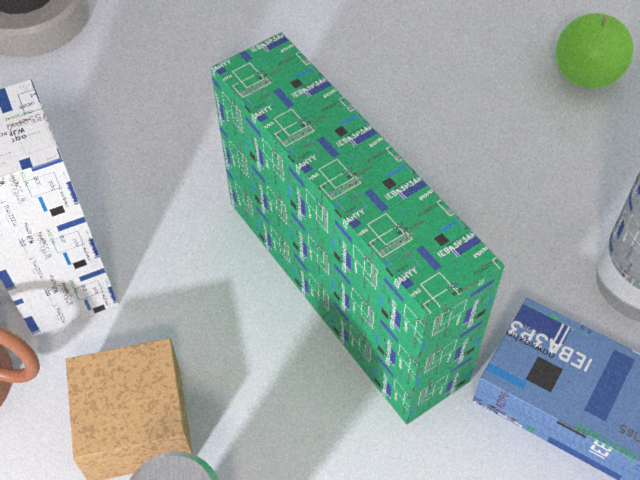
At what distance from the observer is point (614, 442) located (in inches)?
23.78

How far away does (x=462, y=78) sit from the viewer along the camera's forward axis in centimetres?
83.7

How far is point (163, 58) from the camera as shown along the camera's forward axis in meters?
0.854

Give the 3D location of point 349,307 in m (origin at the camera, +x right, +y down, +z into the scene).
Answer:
(0.020, 0.046, 0.630)

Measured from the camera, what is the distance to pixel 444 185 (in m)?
0.770

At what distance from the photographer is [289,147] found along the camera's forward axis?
1.923 ft

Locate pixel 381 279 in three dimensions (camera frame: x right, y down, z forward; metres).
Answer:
(0.037, 0.024, 0.550)

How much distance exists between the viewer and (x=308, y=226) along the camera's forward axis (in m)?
0.618

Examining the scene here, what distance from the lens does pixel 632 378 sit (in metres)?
0.629

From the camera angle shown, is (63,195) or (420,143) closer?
(63,195)

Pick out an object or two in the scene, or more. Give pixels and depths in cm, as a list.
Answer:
- box (43, 223): 59.7 cm

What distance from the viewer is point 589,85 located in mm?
804

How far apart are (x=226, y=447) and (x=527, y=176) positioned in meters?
0.338

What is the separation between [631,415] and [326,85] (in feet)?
0.985

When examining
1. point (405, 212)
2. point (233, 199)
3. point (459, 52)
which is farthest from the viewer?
point (459, 52)

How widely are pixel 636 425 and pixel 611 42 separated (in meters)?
0.339
